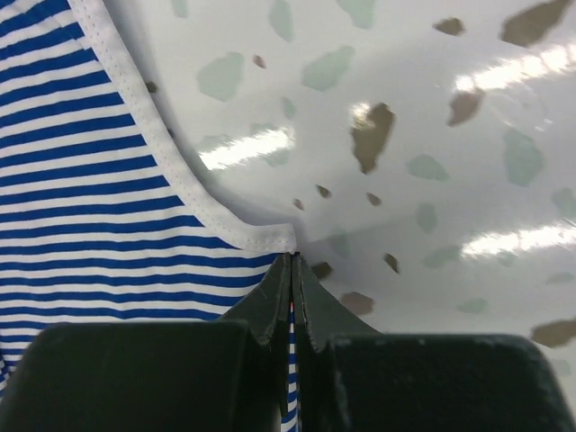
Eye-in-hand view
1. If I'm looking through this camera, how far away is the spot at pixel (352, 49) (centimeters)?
about 12.3 centimeters
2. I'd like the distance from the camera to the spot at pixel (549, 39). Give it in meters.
about 0.107 meters
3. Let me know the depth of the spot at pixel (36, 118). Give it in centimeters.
about 16.2 centimeters
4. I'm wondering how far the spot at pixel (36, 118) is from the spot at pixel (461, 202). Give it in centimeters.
about 18.8 centimeters
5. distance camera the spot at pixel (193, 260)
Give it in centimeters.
about 16.1 centimeters
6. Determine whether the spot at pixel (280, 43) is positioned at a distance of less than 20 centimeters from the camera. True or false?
true
